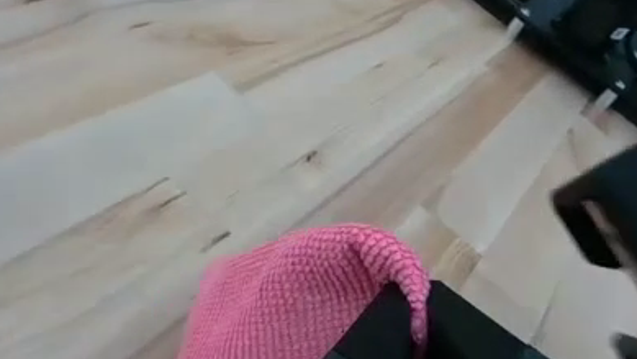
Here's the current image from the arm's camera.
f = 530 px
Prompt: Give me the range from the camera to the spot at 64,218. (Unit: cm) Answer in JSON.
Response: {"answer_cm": 21}

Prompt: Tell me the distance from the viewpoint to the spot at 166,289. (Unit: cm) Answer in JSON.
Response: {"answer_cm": 20}

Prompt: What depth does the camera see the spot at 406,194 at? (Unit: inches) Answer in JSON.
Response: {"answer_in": 11}

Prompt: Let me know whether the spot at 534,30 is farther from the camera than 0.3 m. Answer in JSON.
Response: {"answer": true}

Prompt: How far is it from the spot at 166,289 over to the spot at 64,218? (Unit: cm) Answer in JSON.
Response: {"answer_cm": 5}

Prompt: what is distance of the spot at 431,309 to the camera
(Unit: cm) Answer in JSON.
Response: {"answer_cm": 9}

